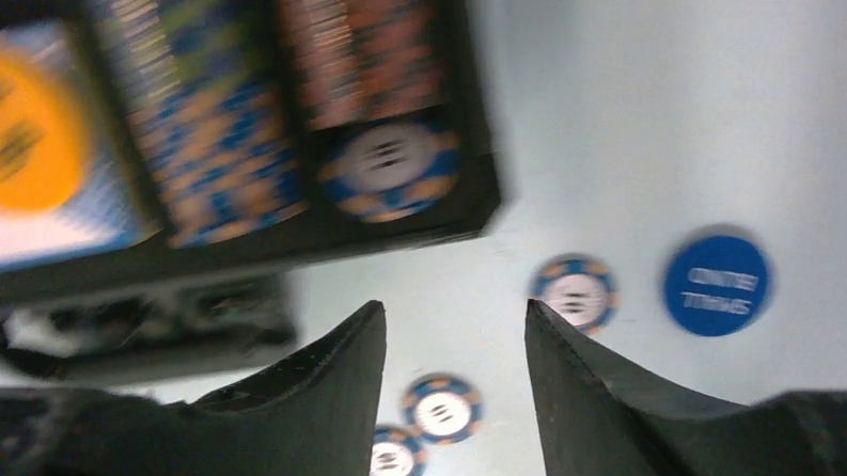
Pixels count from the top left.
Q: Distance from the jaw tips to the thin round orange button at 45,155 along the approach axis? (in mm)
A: Around 26mm forward.
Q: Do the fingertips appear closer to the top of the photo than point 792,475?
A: Yes.
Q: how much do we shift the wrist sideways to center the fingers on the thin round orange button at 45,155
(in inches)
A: Close to 4.7in left.
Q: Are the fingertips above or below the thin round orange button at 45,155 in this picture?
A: In the picture, the fingertips are below the thin round orange button at 45,155.
